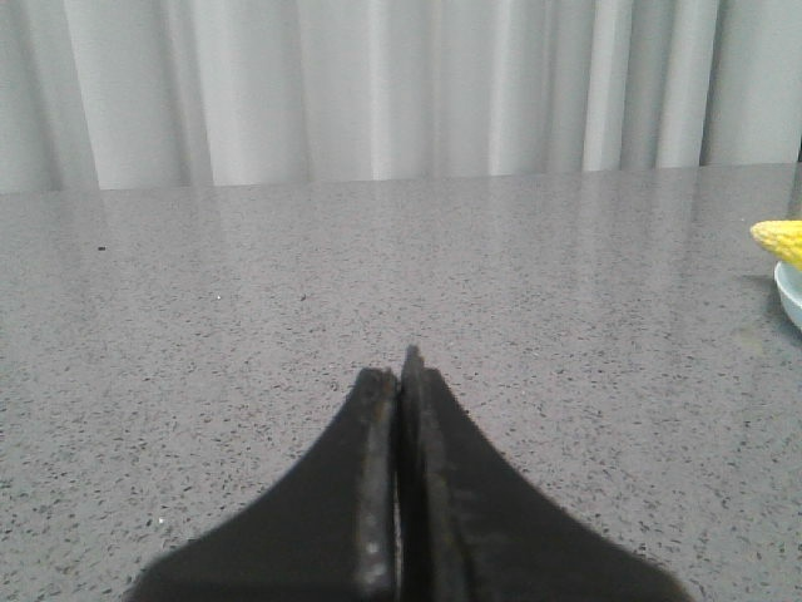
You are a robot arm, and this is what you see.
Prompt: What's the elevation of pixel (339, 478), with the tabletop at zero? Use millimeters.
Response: 111

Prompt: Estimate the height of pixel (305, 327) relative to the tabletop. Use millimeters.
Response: 0

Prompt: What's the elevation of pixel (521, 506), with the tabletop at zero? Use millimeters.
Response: 110

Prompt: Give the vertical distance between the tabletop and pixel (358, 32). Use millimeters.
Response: 155

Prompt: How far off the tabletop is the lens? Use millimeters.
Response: 161

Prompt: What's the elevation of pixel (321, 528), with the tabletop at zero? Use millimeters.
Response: 114

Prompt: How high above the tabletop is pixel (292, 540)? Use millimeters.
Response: 115

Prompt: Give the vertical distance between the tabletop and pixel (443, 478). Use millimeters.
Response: 110

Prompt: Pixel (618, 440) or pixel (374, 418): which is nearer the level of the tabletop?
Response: pixel (618, 440)

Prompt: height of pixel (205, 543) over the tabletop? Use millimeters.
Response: 116

